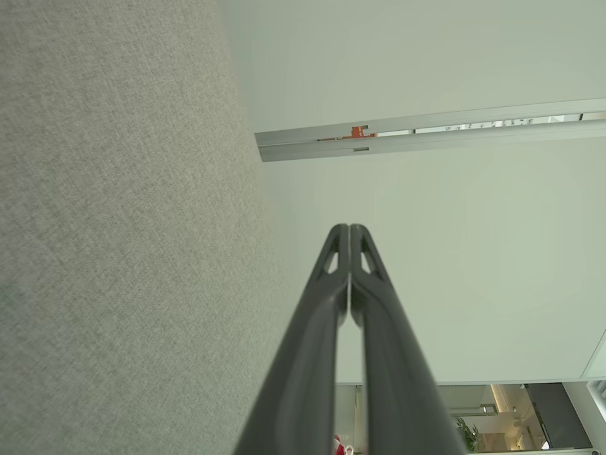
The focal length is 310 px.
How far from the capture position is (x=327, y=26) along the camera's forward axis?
571mm

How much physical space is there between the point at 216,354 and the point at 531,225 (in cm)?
80.8

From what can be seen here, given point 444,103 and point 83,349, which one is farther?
point 444,103

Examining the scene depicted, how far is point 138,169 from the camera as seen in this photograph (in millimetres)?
199

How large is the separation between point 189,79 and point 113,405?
0.230m

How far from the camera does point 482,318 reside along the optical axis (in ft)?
2.987

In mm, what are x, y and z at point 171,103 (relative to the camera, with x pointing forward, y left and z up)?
(231, 95, 91)

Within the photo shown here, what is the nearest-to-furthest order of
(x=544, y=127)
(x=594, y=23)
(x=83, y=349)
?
1. (x=83, y=349)
2. (x=594, y=23)
3. (x=544, y=127)

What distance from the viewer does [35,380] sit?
0.465ft

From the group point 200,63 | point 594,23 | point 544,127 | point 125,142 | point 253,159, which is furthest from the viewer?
point 544,127

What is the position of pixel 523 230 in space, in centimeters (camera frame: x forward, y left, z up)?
(73.5, -57.4, -0.8)

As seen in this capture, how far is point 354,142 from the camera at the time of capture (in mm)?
686

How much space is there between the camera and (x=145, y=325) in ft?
0.655

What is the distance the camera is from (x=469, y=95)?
0.585 metres

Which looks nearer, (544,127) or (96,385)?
(96,385)

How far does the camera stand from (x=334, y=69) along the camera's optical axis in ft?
2.003

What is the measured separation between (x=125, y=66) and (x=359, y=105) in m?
0.528

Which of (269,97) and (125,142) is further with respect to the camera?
(269,97)

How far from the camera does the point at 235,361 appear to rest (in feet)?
0.983

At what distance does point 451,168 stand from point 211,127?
0.587m

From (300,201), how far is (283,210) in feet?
0.182

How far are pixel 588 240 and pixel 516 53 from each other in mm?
542

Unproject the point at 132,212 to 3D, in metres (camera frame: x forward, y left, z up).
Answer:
(0.194, 0.100, 0.010)
